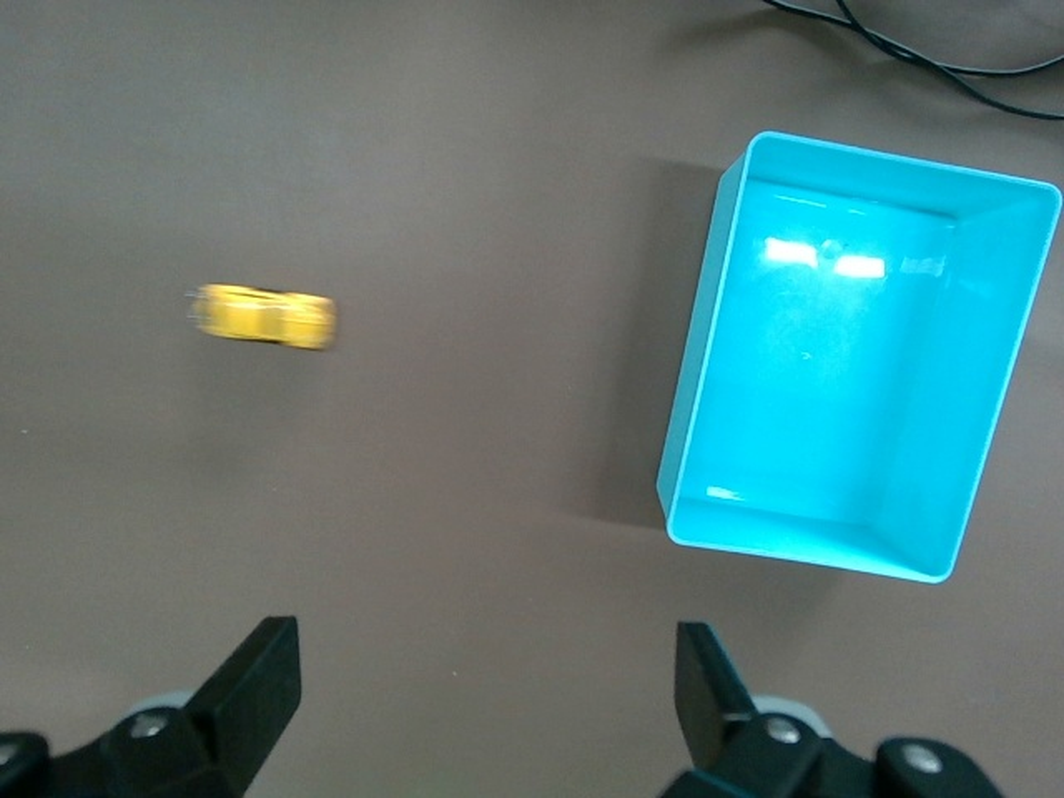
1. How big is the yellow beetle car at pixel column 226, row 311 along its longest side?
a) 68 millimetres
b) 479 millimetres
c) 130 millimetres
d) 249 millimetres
c
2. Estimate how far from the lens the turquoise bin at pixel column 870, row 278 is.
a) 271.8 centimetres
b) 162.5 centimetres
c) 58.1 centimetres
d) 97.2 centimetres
c
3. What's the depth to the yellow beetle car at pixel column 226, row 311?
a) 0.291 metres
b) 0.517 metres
b
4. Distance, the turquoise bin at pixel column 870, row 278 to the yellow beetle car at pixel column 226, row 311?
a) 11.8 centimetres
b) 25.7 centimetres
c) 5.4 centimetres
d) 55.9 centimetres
d
